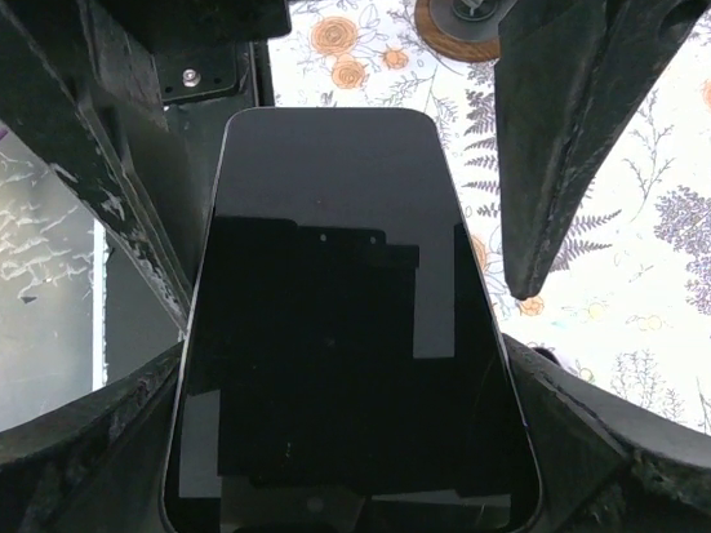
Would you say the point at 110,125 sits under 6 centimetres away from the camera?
No
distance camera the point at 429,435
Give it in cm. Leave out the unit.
10.7
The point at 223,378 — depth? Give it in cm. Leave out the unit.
11.3
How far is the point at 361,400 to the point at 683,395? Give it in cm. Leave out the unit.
32.0
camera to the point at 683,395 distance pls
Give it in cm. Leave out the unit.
34.9
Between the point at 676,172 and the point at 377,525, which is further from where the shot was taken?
point at 676,172
